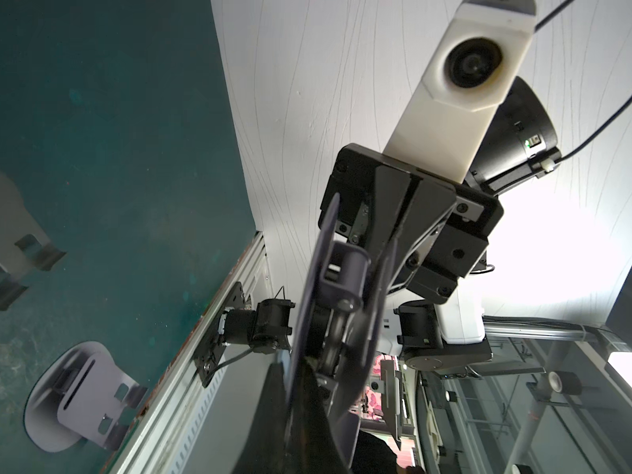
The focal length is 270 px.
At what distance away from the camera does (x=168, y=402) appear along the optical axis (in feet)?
1.229

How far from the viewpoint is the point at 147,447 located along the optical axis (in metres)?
0.331

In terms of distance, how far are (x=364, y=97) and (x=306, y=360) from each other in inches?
24.32

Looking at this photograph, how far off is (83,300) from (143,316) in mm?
88

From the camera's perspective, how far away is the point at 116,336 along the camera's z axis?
0.940ft

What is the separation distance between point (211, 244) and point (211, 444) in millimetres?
346

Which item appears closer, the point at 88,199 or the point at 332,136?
the point at 88,199

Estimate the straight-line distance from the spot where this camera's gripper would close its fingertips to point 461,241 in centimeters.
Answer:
11.4

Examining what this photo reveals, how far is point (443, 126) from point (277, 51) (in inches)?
22.26

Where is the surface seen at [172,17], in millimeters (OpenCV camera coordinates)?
(-224, -320, 385)

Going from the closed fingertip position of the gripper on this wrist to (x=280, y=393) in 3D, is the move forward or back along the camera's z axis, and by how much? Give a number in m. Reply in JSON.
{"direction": "back", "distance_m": 0.017}

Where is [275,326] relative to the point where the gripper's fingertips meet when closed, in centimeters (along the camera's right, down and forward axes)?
(-7.0, 10.8, 39.8)

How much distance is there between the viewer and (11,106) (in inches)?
7.46

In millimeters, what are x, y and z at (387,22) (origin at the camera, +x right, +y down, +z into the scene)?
(143, -405, 538)

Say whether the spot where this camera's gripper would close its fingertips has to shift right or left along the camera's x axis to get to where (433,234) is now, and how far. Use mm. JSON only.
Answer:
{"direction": "right", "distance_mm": 73}

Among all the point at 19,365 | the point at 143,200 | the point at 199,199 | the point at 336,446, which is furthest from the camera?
the point at 199,199

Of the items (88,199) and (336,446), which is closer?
(336,446)

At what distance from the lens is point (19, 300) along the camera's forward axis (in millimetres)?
197

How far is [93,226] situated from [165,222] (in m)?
0.111

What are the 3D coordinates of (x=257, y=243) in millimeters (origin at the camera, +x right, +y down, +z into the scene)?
(-167, 17, 738)

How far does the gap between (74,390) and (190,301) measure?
20.6 centimetres

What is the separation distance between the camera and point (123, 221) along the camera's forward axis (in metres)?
0.296

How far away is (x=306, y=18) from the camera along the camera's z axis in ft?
1.777

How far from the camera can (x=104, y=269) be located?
27.2 centimetres

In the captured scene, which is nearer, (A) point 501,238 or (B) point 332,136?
(B) point 332,136

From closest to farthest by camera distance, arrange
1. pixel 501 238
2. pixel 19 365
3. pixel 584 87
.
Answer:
pixel 19 365 → pixel 584 87 → pixel 501 238

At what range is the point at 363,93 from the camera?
59.5 cm
